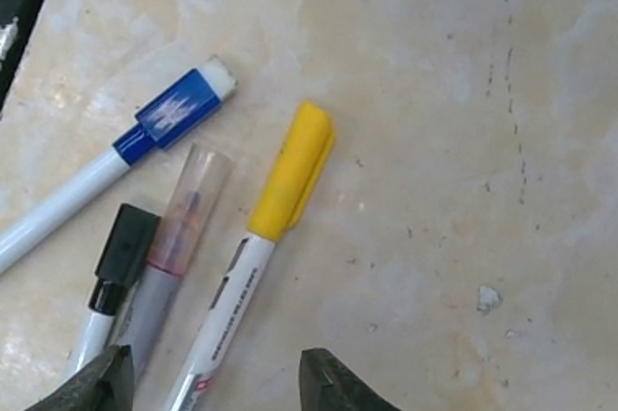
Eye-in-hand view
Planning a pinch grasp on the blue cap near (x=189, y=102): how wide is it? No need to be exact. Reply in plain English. The blue cap near (x=189, y=102) measures 13 millimetres across.
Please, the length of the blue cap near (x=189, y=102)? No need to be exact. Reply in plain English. The estimate for the length of the blue cap near (x=189, y=102) is 33 millimetres.
